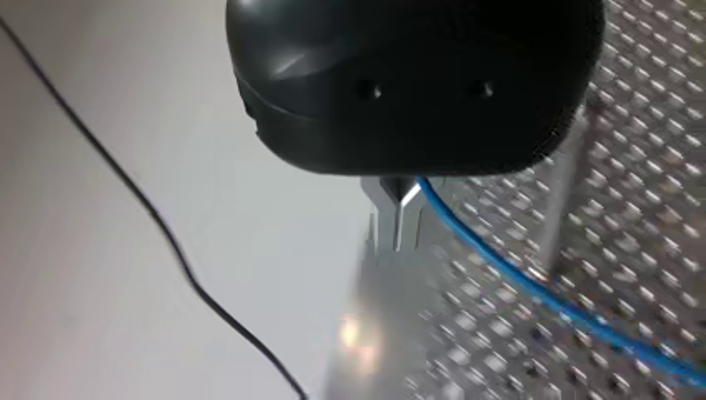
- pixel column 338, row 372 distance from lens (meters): 0.298
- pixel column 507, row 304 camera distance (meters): 0.290
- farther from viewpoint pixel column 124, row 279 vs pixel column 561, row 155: pixel column 124, row 279
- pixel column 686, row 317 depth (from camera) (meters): 0.264
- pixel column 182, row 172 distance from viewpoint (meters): 0.399
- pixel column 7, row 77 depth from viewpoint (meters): 0.518
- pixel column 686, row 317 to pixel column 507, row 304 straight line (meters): 0.090
